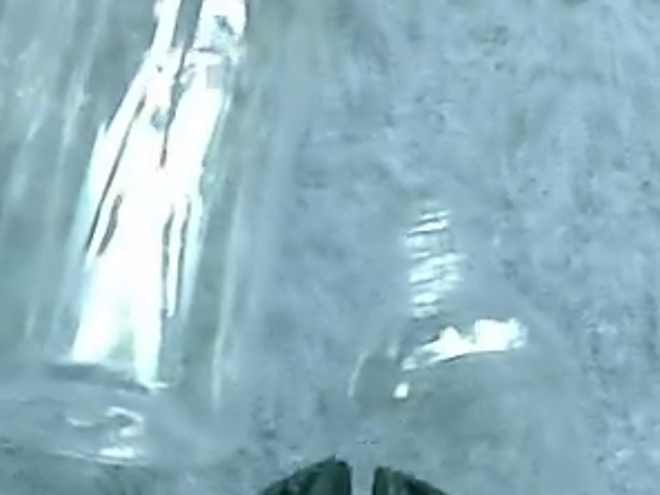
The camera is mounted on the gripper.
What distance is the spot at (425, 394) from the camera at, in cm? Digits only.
18.9
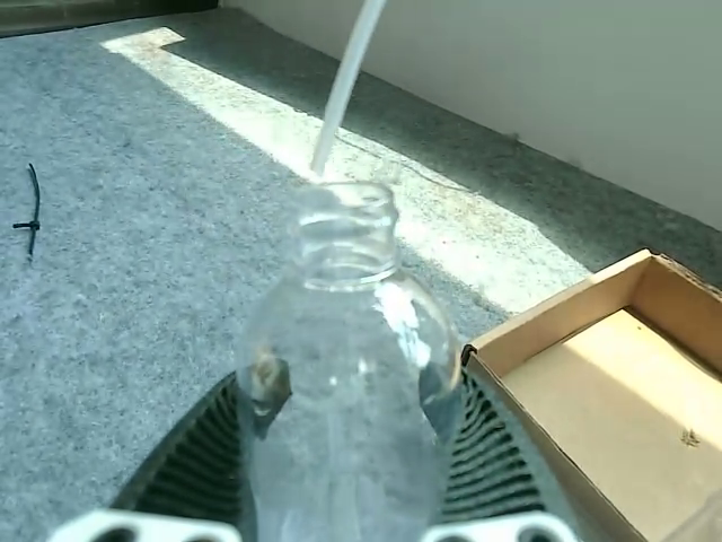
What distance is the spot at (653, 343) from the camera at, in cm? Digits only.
29.8
